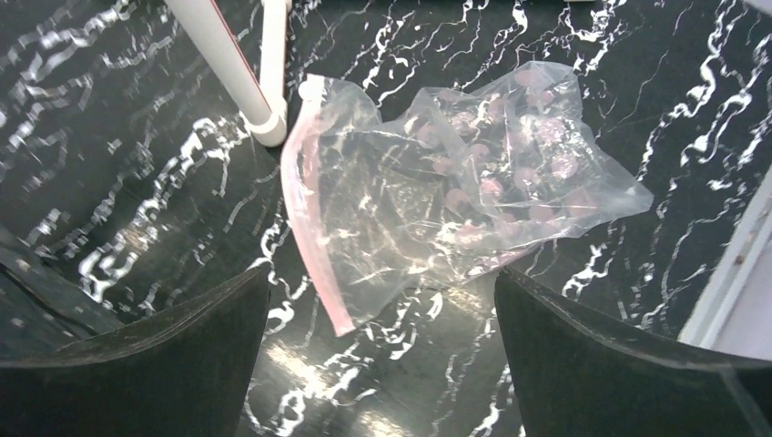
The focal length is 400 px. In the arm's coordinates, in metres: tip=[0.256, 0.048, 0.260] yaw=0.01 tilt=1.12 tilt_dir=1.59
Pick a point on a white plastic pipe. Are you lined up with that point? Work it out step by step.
White plastic pipe: at (261, 104)
Spot straight below the gripper: (385, 302)
Gap right in the picture ≈ -0.105 m
Gap up in the picture ≈ 0.165 m
Picture right, in the arm's axes = (cos(yaw), sin(yaw)) = (cos(0.01), sin(0.01)) = (1.000, 0.010)
Picture up, in the arm's axes = (-sin(yaw), cos(yaw)) = (-0.010, 1.000)
Move = gap right × picture right + gap up × picture up = -0.105 × (1.000, 0.010) + 0.165 × (-0.010, 1.000) = (-0.107, 0.164) m
Target = tip + move = (0.256, 0.048) + (-0.107, 0.164) = (0.149, 0.212) m
Length of the move = √((-0.107)² + 0.164²) = 0.196 m
Lined up (within 0.02 m)? 0.196 ≥ 0.02, so no
